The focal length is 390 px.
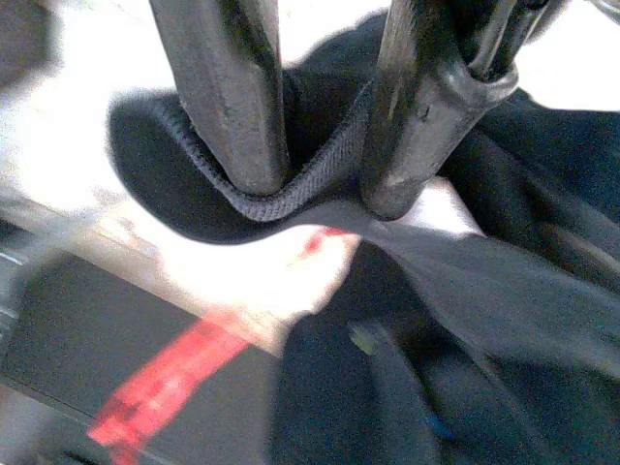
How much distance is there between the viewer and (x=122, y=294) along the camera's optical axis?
916 millimetres

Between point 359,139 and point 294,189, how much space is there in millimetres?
20

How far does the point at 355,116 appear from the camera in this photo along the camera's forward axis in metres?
0.083

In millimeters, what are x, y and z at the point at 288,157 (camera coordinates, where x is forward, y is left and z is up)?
(75, 5, 16)

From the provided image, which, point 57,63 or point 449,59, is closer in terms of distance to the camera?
point 449,59

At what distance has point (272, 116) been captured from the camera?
62 mm

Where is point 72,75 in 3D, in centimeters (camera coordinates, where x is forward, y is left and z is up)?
(88.8, 56.1, 38.4)

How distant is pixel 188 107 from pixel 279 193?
0.024 m

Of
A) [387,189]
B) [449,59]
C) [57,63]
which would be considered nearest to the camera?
[449,59]

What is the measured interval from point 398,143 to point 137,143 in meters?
0.058

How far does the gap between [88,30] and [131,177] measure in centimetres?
99.8

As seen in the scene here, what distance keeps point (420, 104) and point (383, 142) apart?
0.015 meters

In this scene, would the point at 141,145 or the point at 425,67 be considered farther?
the point at 141,145

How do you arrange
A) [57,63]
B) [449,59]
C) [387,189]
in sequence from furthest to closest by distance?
[57,63]
[387,189]
[449,59]

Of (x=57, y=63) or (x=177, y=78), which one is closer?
(x=177, y=78)

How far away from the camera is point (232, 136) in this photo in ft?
0.210

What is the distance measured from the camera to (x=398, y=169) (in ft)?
0.244

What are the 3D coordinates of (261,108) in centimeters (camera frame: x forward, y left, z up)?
(6.0, 0.8, 2.1)

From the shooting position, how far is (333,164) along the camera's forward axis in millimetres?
82

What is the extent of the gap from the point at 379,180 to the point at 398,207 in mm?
11

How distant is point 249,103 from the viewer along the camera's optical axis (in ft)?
0.195

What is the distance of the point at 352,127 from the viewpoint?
86 mm

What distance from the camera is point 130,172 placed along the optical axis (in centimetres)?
9.1
